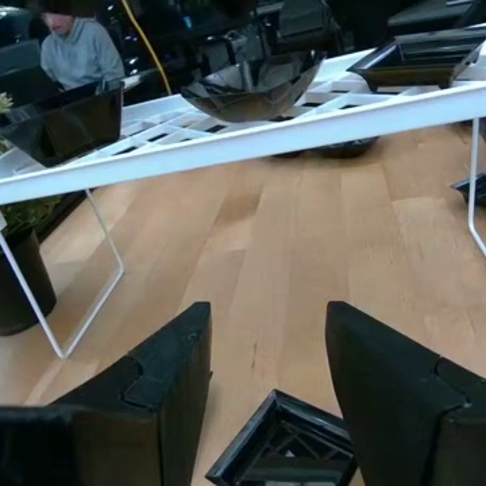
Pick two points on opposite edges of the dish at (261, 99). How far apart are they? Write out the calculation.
Physical size ≈ 6.8 cm
Opposite edges: (191, 102), (312, 80)
Size in the image = √((312 − 191)² + (102 − 80)²) = 123 px
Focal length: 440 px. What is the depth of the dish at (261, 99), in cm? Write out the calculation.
Depth = focal length × physical size / size in the image = 440 × 6.8 / 123 = 24.3 cm
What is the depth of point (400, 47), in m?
0.268
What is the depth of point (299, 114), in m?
0.242
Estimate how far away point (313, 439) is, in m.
0.228
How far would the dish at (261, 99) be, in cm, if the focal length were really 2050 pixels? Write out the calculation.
Depth = focal length × physical size / size in the image = 2050 × 6.8 / 123 = 113.3 cm
